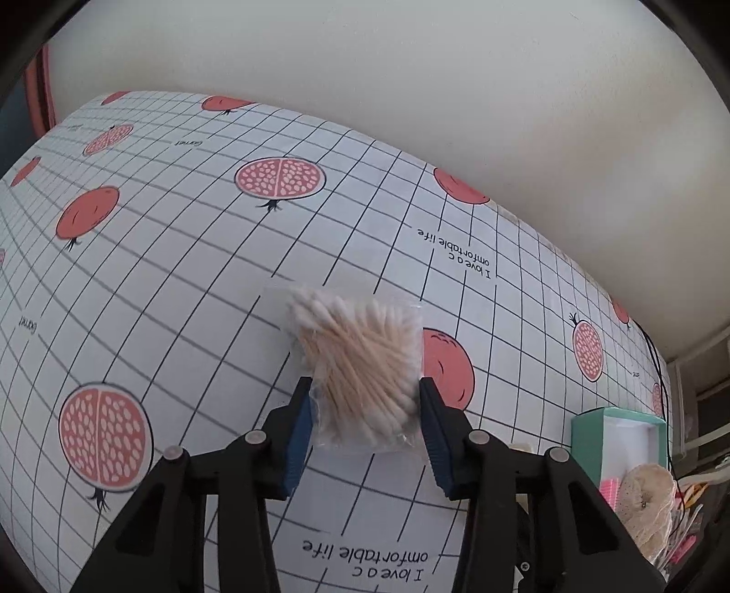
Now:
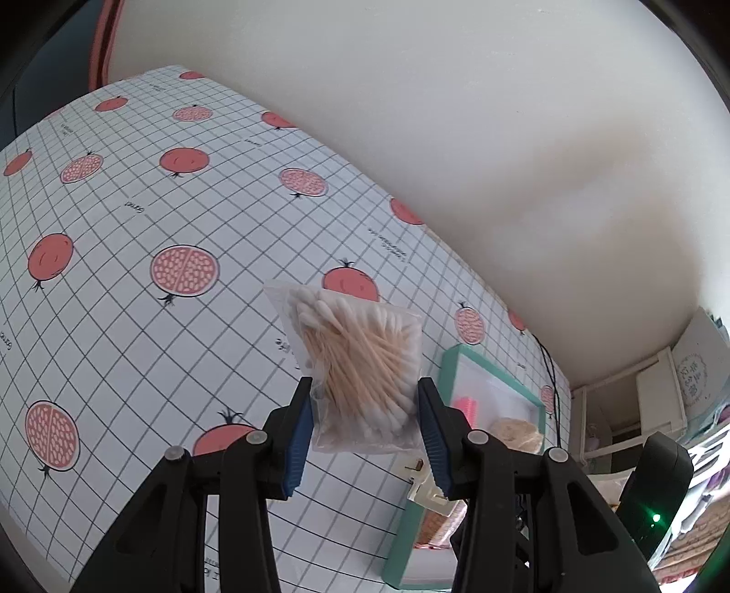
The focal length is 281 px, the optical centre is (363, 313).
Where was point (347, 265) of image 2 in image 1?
hidden
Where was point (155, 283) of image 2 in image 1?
[74, 468]
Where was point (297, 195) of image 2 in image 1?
[271, 204]
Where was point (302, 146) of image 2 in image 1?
[268, 123]
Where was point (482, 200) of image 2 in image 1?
[557, 150]
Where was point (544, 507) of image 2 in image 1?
on the gripper
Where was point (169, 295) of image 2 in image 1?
[98, 490]
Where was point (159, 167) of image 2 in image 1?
[56, 238]
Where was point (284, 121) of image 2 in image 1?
[235, 101]
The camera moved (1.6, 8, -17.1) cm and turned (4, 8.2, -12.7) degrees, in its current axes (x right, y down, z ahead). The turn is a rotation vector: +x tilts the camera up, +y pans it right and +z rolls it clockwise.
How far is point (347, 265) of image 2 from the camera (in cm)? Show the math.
Match in image 1: hidden, so can't triangulate
Estimated depth: about 33.7 cm
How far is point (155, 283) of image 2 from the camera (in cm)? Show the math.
Match in image 1: (74, 468)
Lens distortion: too large to triangulate
Estimated depth: about 21.1 cm
